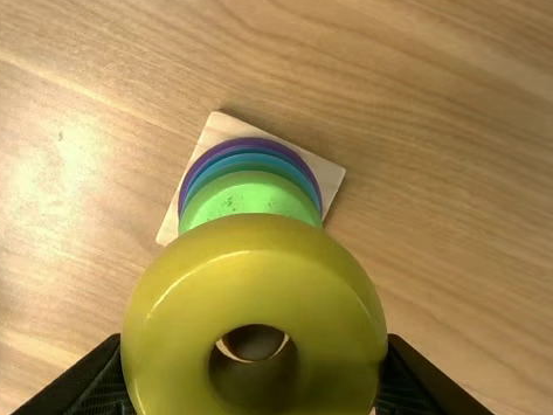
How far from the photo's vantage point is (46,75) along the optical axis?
25.5 centimetres

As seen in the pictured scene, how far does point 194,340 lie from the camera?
0.079 meters

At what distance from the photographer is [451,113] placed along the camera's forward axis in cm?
27.8

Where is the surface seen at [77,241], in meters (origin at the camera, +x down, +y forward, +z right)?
(0.021, 0.275, -0.122)

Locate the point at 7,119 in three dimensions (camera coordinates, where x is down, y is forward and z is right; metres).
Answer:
(-0.052, 0.258, -0.159)

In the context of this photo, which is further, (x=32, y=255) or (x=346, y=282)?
(x=32, y=255)

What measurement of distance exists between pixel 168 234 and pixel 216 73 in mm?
98

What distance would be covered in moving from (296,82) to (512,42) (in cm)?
13.2

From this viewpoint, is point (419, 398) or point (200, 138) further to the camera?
point (200, 138)

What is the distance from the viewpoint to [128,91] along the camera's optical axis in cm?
26.1

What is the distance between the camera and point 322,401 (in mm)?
89

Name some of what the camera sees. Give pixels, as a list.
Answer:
- yellow ring [339, 368]

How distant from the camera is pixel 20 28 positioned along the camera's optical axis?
0.818ft

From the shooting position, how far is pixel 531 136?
0.285m

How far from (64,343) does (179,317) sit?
25.0 cm

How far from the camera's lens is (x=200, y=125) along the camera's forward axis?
0.268 metres

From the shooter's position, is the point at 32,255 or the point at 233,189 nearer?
the point at 233,189

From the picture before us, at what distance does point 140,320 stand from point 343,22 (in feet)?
0.765
